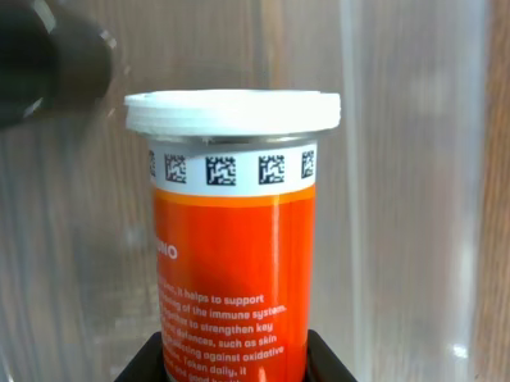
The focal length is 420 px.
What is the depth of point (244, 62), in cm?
14.2
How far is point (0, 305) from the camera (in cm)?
15.9
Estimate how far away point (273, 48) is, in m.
0.141
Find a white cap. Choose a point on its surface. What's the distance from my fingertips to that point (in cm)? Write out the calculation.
Where the fingertips would meet: pixel (236, 353), depth ≈ 9.5 cm
White cap: pixel (205, 113), depth ≈ 6.0 cm
Forward = object depth − fingertip depth = 6.0 − 9.5 = -3.5 cm
Right of the fingertips ≈ -0.4 cm
Down from the fingertips ≈ -4.7 cm
Straight-line distance = √(forward² + right² + down²) = √((-3.5)² + (-0.4)² + (-4.7)²) = 5.9 cm
